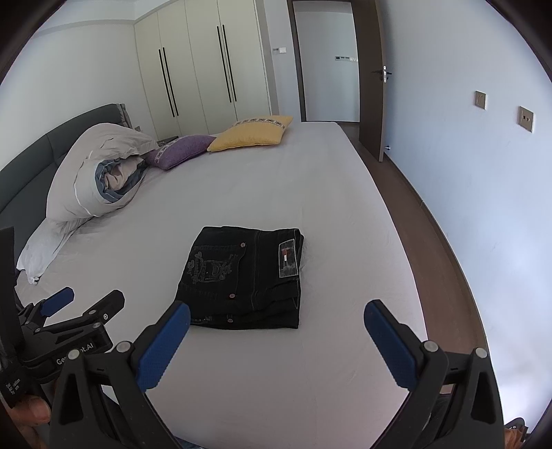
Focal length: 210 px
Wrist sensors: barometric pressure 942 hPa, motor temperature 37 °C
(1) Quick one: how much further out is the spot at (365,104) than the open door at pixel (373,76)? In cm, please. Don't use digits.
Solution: Forty-seven centimetres.
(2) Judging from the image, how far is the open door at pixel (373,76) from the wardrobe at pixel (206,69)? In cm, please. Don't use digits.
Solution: One hundred ninety-eight centimetres.
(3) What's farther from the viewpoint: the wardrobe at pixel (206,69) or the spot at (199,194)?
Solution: The wardrobe at pixel (206,69).
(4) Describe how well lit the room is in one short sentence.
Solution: The room is brightly and fairly evenly lit.
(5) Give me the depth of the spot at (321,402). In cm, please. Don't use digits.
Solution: Twenty-four centimetres.
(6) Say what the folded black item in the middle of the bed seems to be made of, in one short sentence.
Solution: It seems to be made of fabric.
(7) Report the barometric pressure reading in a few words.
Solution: 942 hPa
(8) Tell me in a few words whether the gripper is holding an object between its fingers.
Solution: No, it isn't.
